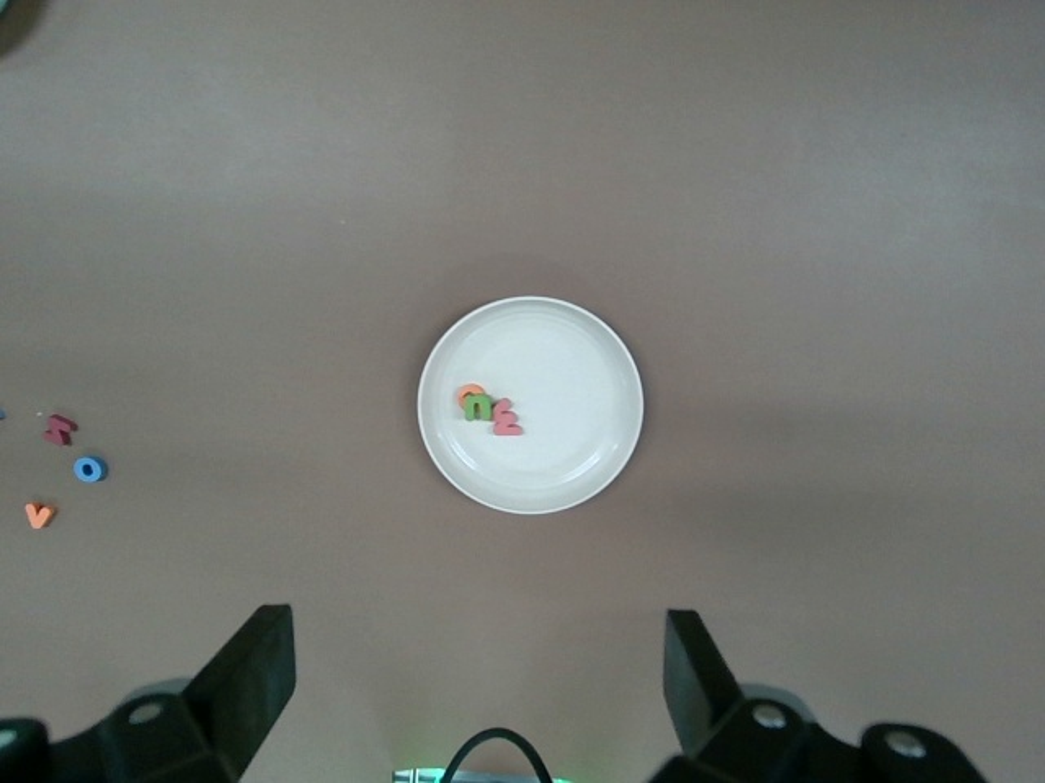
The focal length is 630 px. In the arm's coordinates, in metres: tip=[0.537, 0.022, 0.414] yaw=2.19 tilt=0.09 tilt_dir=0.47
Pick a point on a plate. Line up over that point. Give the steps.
Plate: pixel (539, 351)
Going straight down, the gripper lands at: (515, 367)
Gap right in the image ~ 0.021 m
Gap up in the image ~ 0.014 m
Image right, in the arm's axes = (cos(yaw), sin(yaw)) = (cos(2.19), sin(2.19)) = (-0.580, 0.814)
Image up, in the arm's axes = (-sin(yaw), cos(yaw)) = (-0.814, -0.580)
Move = gap right * image right + gap up * image up = 0.021 * (-0.580, 0.814) + 0.014 * (-0.814, -0.580) = (-0.024, 0.009) m
Goal = tip + move = (0.537, 0.022) + (-0.024, 0.009) = (0.513, 0.031) m
Length of the move = sqrt((-0.024)**2 + 0.009**2) = 0.026 m
Already lined up (within 0.02 m)? 0.026 >= 0.02, so no
